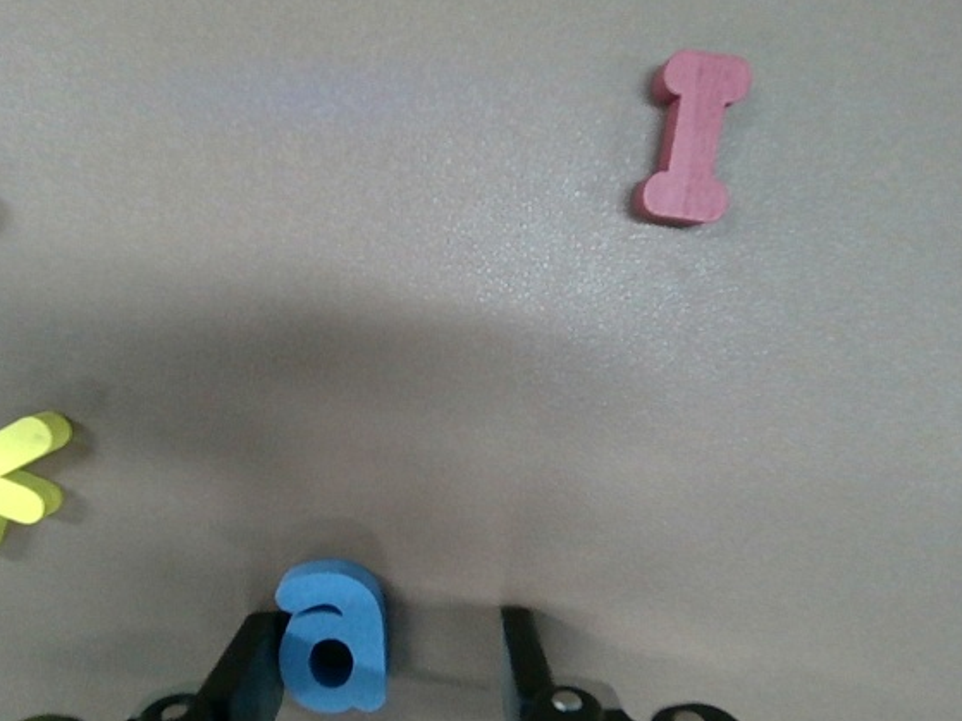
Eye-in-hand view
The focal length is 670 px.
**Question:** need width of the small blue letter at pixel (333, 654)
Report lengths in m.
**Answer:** 0.022m

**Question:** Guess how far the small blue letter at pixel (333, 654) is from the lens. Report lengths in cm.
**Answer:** 15.4cm

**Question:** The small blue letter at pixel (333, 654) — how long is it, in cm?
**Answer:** 3.4cm

